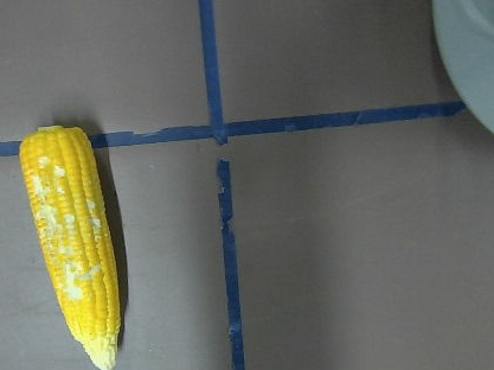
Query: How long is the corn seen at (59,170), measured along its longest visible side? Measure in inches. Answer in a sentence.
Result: In real life, the corn seen at (59,170) is about 7.1 in long.
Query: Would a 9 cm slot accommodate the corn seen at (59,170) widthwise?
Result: yes
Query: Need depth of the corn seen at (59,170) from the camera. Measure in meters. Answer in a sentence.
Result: From the lens, the corn seen at (59,170) is about 0.363 m away.
